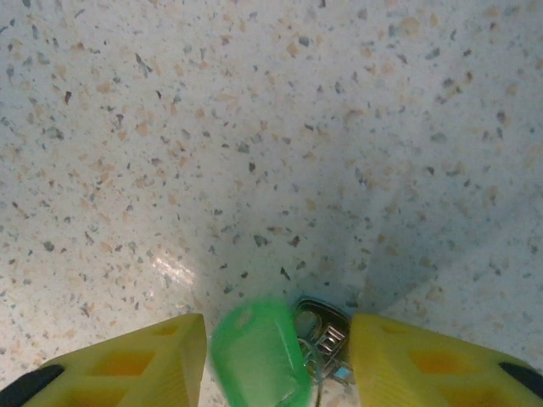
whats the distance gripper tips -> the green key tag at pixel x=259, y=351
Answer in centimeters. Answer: 1.0 centimeters
